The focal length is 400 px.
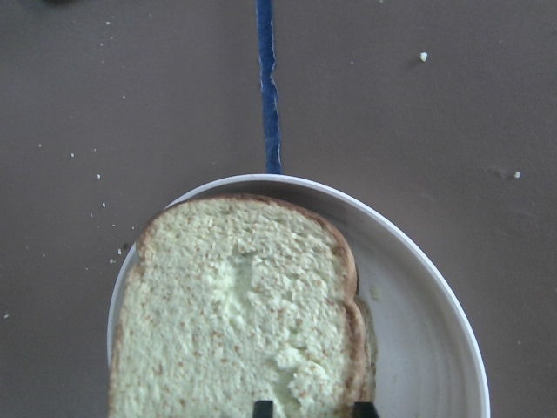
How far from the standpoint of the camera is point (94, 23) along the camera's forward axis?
269mm

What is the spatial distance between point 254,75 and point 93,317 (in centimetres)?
20.0

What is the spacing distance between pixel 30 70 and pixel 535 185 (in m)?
0.333

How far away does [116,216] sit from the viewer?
0.269 metres

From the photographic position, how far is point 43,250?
30.0 centimetres

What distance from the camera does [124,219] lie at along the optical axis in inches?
10.49

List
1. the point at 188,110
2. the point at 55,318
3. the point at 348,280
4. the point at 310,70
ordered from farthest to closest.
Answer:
the point at 55,318 > the point at 188,110 > the point at 310,70 > the point at 348,280

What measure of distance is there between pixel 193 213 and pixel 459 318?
0.132m

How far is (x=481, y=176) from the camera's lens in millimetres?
181

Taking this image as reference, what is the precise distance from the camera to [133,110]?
10.19 inches

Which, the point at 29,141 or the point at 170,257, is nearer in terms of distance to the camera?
the point at 170,257

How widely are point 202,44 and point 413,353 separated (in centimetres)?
20.3

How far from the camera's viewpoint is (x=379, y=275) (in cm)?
19.9

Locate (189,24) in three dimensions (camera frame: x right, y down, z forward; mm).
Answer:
(-54, -109, 239)

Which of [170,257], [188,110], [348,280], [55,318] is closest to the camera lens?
[348,280]

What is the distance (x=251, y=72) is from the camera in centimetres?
22.4

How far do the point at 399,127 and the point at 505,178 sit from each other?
0.051m

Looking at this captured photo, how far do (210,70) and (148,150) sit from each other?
0.212ft

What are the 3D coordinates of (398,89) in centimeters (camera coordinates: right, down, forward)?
(5.7, -5.7, 19.3)

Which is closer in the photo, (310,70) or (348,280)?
(348,280)

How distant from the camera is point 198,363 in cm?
17.4

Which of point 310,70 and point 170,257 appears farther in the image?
point 310,70

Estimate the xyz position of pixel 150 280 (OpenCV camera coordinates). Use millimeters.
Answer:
(-61, 34, 190)
